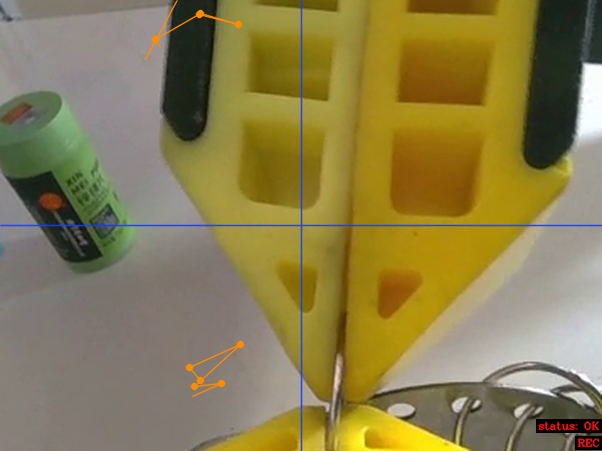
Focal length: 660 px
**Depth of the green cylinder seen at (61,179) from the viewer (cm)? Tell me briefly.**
About 37.4 cm from the camera.

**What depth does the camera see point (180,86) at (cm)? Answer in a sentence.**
It's roughly 8.1 cm from the lens.

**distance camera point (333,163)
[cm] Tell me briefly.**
Depth: 7.8 cm.

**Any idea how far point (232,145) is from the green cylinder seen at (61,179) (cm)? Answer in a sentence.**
They're about 32.1 cm apart.

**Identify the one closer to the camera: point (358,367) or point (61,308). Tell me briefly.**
Looks like point (358,367).

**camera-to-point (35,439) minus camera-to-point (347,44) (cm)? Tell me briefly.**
Just about 26.9 cm.

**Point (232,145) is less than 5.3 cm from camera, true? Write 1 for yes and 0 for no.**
0

